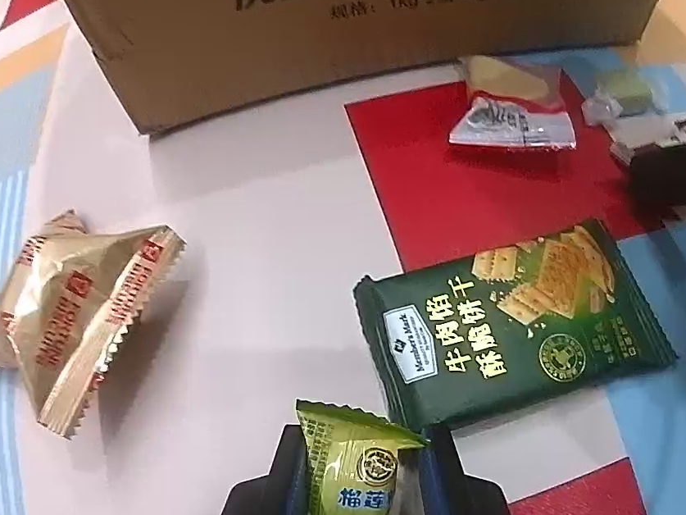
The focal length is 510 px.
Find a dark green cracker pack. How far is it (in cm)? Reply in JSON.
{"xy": [511, 321], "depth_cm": 13.6}
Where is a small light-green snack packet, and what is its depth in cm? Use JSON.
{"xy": [353, 492], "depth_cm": 10.7}
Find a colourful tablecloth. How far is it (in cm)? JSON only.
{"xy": [246, 213], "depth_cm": 16.9}
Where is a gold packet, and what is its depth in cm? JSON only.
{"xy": [74, 311], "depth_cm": 12.4}
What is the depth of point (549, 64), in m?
0.183
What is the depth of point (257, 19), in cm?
14.7
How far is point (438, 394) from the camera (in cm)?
12.9
